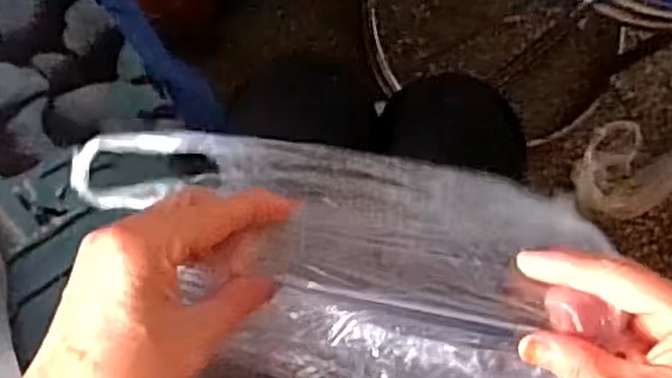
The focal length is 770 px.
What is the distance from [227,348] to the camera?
0.387m

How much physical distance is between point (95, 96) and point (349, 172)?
248 millimetres

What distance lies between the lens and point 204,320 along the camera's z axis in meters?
0.334

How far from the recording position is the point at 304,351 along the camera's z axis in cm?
38.3

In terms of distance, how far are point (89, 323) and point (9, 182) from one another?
0.266m

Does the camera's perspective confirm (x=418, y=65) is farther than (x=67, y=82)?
Yes

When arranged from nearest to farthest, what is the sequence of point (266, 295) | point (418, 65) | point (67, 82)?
point (266, 295)
point (67, 82)
point (418, 65)

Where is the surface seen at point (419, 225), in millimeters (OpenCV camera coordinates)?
(43, 20, 393)

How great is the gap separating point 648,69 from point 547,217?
80.6 centimetres

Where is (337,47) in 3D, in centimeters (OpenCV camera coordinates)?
(0.2, -21.2, 119.4)

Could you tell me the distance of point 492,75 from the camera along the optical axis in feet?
3.578

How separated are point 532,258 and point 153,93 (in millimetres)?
337

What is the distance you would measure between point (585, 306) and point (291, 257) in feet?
0.473

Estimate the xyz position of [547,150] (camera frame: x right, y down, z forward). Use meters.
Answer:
(0.298, -0.052, 1.079)

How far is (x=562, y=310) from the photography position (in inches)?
14.23

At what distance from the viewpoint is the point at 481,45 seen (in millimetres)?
1093

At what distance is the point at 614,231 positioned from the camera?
1077 mm

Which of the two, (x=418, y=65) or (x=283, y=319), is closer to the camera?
(x=283, y=319)

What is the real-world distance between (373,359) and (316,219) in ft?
0.248

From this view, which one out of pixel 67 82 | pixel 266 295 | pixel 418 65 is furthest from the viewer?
pixel 418 65

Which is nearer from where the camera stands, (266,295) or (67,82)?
(266,295)

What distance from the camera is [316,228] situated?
380 mm

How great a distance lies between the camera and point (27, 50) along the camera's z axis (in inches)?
22.32
